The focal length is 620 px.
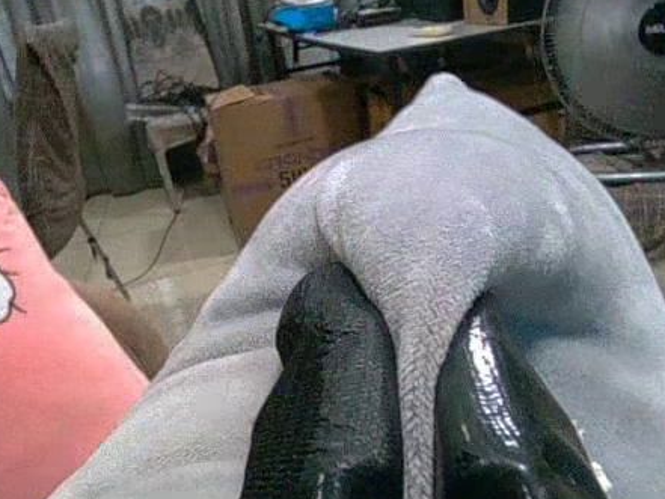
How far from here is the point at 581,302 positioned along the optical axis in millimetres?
108

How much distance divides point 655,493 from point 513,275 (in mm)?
47

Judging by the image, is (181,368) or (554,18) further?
(554,18)

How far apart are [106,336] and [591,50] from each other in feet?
3.410

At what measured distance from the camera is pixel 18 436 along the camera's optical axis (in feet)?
1.860

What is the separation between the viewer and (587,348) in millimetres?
108

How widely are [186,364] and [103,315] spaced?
0.683 metres

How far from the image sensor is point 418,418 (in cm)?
6.4

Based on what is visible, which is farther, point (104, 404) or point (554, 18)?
point (554, 18)

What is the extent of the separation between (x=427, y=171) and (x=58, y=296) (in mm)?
627

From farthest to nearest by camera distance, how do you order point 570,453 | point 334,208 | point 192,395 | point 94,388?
point 94,388
point 192,395
point 334,208
point 570,453

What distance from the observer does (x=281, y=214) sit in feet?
0.402

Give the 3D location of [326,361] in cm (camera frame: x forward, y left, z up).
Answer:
(6.5, 0.1, -1.2)

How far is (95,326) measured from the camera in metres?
0.667

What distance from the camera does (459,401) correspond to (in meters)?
0.062

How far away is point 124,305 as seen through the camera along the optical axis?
798mm

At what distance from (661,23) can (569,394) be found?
124.7 centimetres

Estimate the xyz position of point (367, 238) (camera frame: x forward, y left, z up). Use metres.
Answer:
(0.078, -0.004, 0.001)

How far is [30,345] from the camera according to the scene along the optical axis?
58.8 centimetres

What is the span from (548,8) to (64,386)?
112.6 centimetres

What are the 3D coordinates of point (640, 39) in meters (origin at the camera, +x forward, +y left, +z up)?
(1.143, -0.578, 0.394)

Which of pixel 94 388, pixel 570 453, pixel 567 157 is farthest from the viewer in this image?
pixel 94 388
